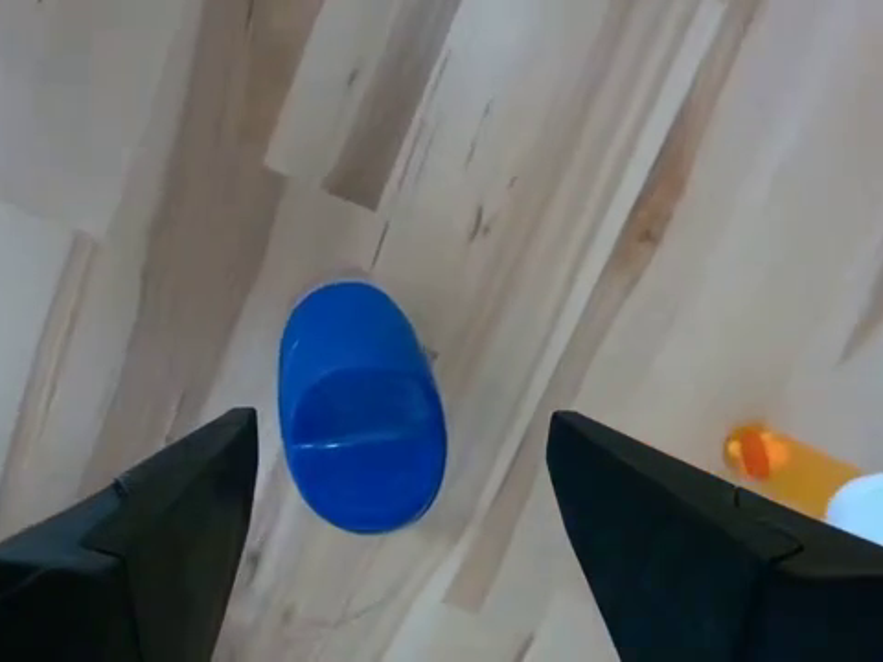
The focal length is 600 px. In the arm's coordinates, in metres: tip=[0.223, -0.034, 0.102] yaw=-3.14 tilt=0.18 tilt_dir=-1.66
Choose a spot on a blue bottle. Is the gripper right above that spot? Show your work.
Blue bottle: pixel (363, 429)
Going straight down, the gripper lands at: (402, 396)
Gap right in the image ~ -0.009 m
Gap up in the image ~ -0.007 m
Image right, in the arm's axes = (cos(yaw), sin(yaw)) = (cos(-3.14), sin(-3.14)) = (-1.000, -0.002)
Image up, in the arm's axes = (-sin(yaw), cos(yaw)) = (0.002, -1.000)
Move = gap right * image right + gap up * image up = -0.009 * (-1.000, -0.002) + (-0.007) * (0.002, -1.000) = (0.009, 0.007) m
New position = tip + move = (0.223, -0.034) + (0.009, 0.007) = (0.232, -0.027) m
Length of the move = sqrt(0.009**2 + 0.007**2) = 0.011 m
Lined up (within 0.02 m)? 0.011 < 0.02, so yes
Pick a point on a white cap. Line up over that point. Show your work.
White cap: pixel (878, 508)
Going straight down, the gripper lands at: (402, 396)
Gap right in the image ~ 0.149 m
Gap up in the image ~ -0.045 m
Image right, in the arm's axes = (cos(yaw), sin(yaw)) = (cos(-3.14), sin(-3.14)) = (-1.000, -0.002)
Image up, in the arm's axes = (-sin(yaw), cos(yaw)) = (0.002, -1.000)
Move = gap right * image right + gap up * image up = 0.149 * (-1.000, -0.002) + (-0.045) * (0.002, -1.000) = (-0.149, 0.045) m
New position = tip + move = (0.223, -0.034) + (-0.149, 0.045) = (0.074, 0.011) m
Length of the move = sqrt((-0.149)**2 + 0.045**2) = 0.156 m
Lined up to begin with (within 0.02 m)? 0.156 >= 0.02, so no
